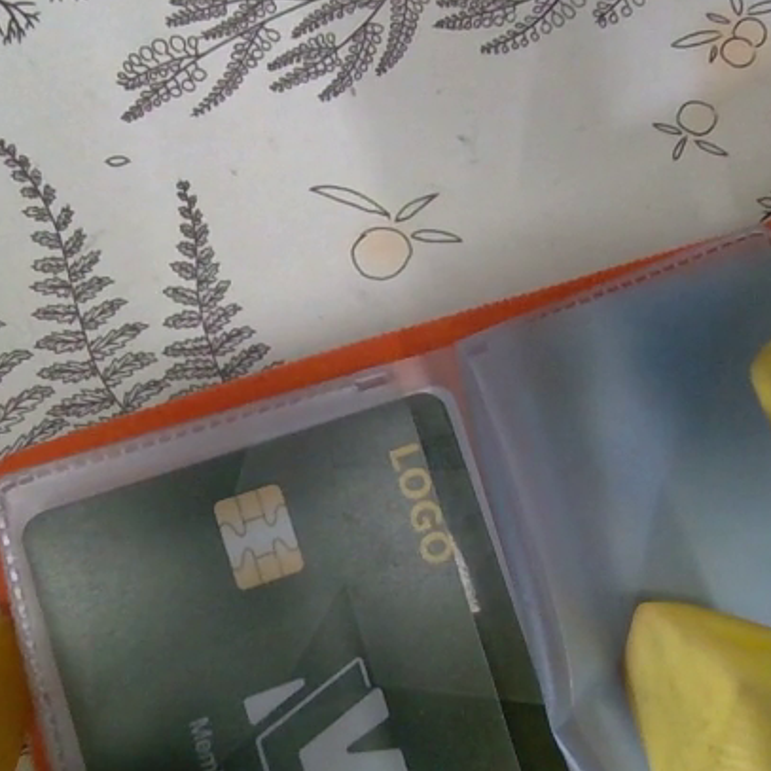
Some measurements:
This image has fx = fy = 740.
### Do you know how far the fingertips are from the seated credit card @ <283, 631> in inches? Tell me briefly.
About 0.4 in.

